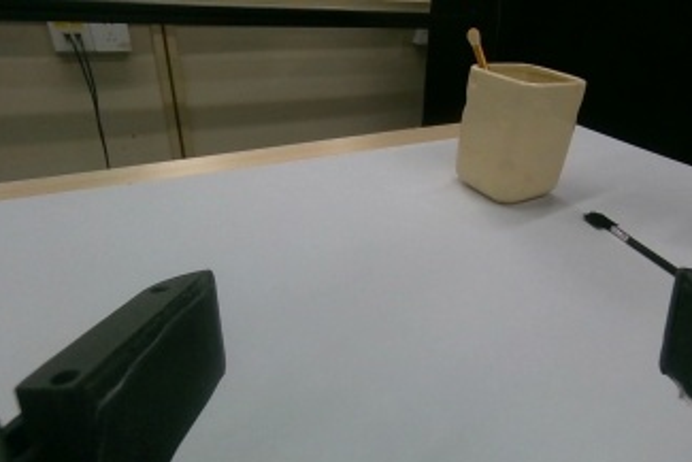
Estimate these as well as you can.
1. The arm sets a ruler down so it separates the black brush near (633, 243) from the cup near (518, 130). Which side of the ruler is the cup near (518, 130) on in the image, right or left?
left
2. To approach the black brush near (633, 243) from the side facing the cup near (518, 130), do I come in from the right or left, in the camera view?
left
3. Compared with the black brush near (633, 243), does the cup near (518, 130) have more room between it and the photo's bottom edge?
yes
